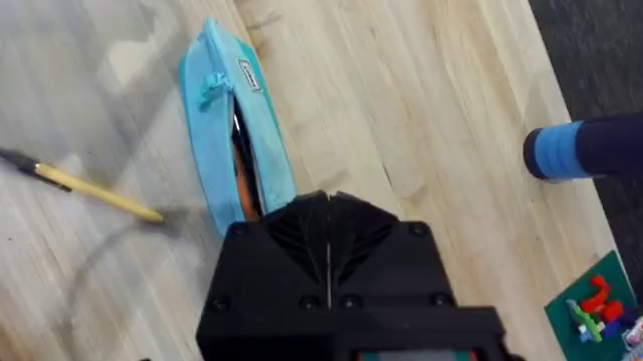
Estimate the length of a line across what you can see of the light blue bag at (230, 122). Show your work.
Physical span ≈ 8.2 cm
Opposite edges: (189, 135), (273, 110)
Span in pixels = √((273 − 189)² + (135 − 110)²) = 88 px
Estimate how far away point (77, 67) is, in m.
0.342
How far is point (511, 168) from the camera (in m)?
0.503
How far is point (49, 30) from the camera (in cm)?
33.6
